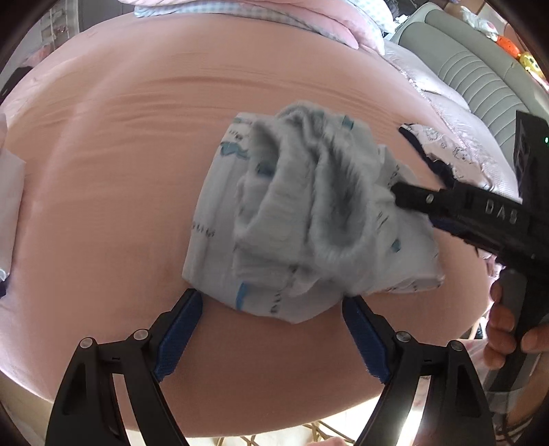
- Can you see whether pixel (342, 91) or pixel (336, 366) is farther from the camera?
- pixel (342, 91)
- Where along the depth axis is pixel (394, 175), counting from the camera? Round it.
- 14 centimetres
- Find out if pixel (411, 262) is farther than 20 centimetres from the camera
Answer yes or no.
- no
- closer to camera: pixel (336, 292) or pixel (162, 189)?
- pixel (336, 292)
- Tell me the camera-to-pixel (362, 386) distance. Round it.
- 10 centimetres
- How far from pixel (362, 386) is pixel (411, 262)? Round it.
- 9 centimetres
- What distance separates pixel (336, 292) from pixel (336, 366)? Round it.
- 5 centimetres
